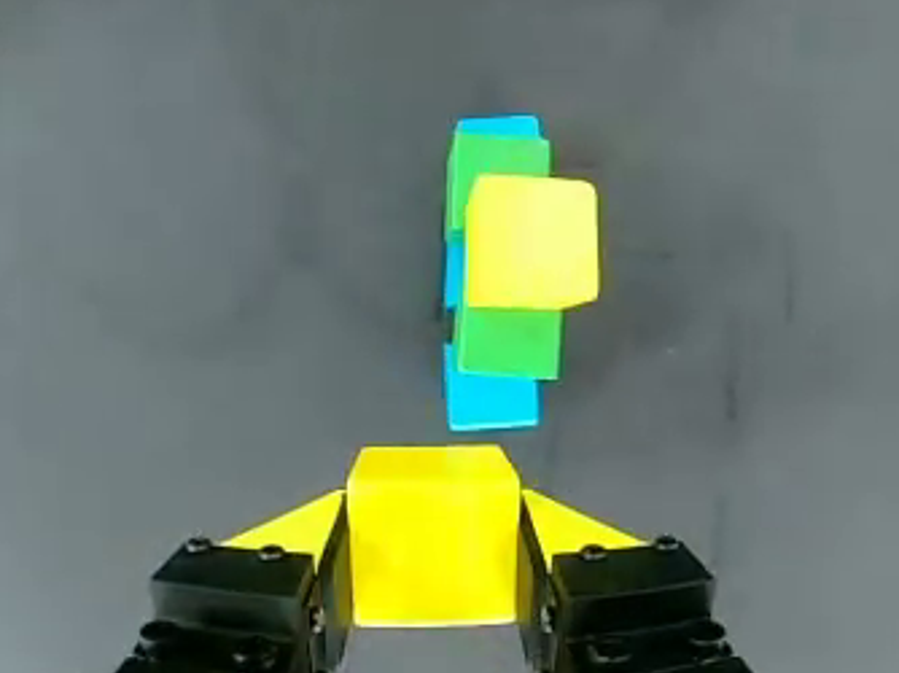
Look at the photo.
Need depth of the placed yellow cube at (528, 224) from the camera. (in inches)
5.4 inches.
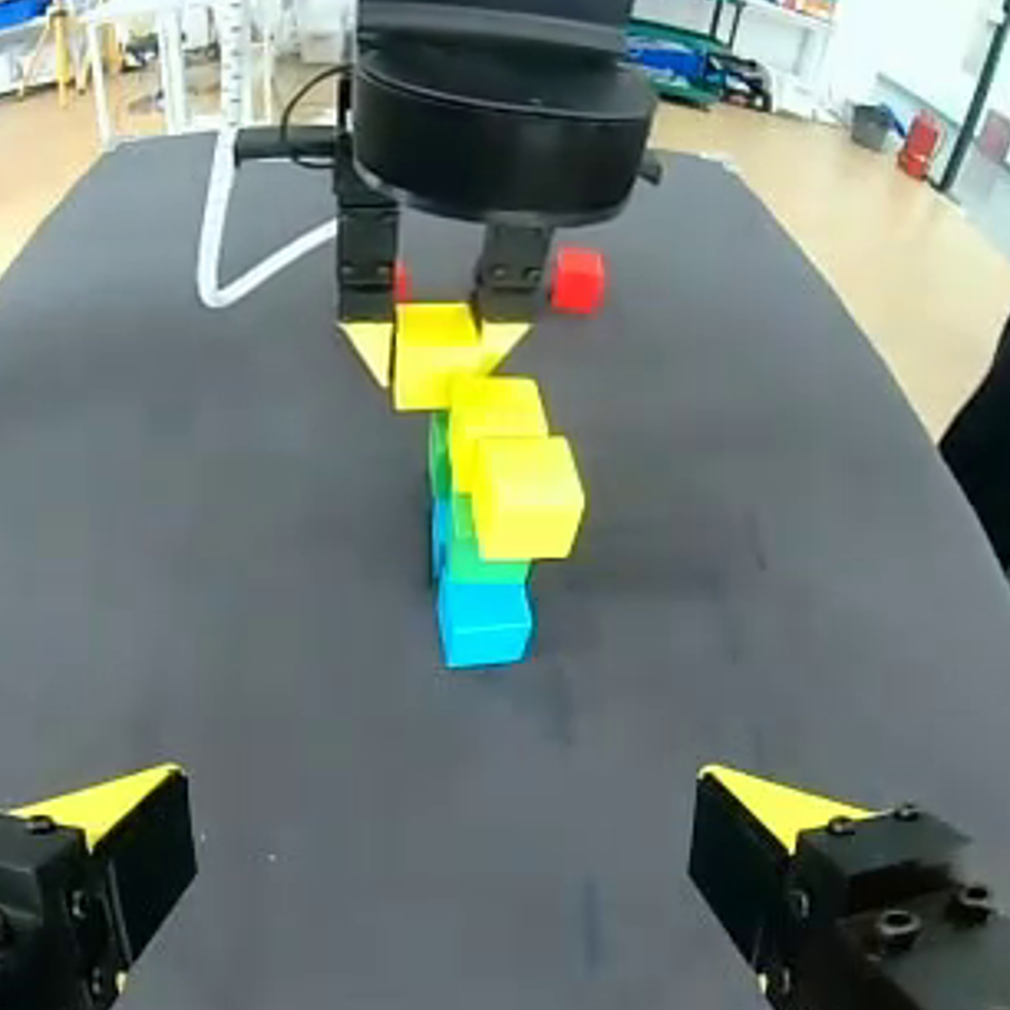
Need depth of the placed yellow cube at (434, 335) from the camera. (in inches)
10.0 inches.
